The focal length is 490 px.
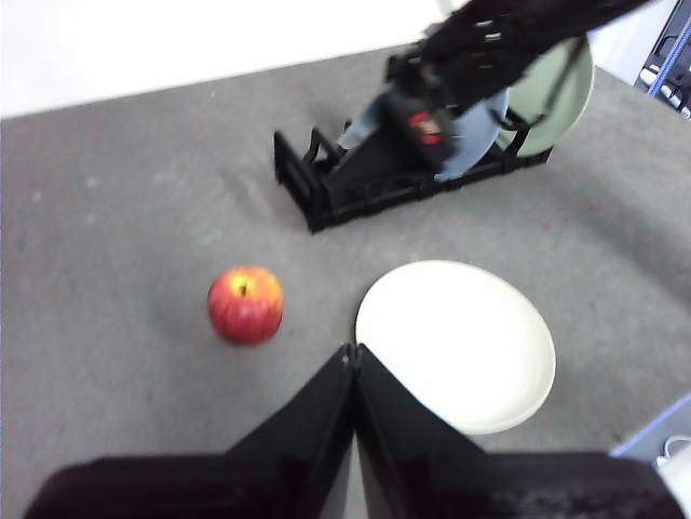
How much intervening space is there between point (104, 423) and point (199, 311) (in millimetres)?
135

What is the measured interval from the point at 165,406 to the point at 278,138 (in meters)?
0.339

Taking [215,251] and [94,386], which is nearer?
[94,386]

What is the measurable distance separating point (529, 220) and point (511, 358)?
0.235 meters

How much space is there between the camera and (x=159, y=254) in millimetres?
562

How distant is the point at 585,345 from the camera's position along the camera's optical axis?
1.748 ft

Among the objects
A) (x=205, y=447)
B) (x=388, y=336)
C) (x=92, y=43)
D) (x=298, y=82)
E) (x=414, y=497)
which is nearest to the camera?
(x=414, y=497)

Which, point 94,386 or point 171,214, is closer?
point 94,386

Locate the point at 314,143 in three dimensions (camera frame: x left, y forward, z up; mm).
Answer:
(51, 642, 153)

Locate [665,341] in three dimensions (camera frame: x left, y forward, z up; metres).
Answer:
(-0.346, 0.546, -0.090)

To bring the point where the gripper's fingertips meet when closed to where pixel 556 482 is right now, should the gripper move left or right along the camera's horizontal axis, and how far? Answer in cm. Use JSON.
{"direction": "right", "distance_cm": 2.2}

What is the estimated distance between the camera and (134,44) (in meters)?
0.726

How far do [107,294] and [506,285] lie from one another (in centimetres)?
43.6

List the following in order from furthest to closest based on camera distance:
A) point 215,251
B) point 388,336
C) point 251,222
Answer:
1. point 251,222
2. point 215,251
3. point 388,336

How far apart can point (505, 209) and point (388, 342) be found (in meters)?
0.288

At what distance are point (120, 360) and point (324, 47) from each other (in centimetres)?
66.4

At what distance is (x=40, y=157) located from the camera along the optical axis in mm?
653

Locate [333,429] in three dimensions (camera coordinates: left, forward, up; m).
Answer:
(0.004, 0.090, -0.031)

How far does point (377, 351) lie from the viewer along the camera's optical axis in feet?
1.610

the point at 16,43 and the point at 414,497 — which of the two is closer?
the point at 414,497

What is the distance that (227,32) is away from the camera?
78.6 centimetres

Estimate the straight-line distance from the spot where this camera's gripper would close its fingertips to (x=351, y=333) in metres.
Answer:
0.387

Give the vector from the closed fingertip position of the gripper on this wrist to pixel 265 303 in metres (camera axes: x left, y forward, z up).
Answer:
(0.082, 0.324, -0.014)

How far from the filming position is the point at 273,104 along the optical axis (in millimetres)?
791

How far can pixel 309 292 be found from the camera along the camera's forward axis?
54.7 cm

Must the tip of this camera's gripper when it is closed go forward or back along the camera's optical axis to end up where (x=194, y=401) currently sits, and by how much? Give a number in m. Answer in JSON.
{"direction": "forward", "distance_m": 0.318}

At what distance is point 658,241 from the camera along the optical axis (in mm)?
655
